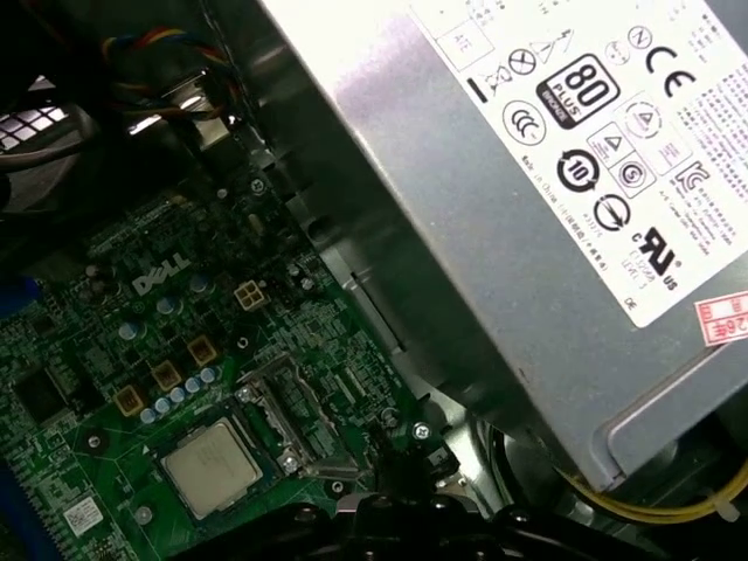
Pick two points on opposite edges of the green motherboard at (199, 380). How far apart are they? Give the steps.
True span ≈ 15.9 cm
Endpoints: (25, 492), (341, 289)
Span in the image = √((341 − 25)² + (492 − 289)²) = 376 px
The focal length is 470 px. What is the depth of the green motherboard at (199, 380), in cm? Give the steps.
Distance = focal length × true span ÷ span in the image = 470 × 15.9 ÷ 376 = 19.9 cm
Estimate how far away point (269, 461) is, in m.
0.198
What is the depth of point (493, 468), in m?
0.201
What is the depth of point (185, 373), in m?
0.201
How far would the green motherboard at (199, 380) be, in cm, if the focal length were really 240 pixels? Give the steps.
Distance = focal length × true span ÷ span in the image = 240 × 15.9 ÷ 376 = 10.1 cm
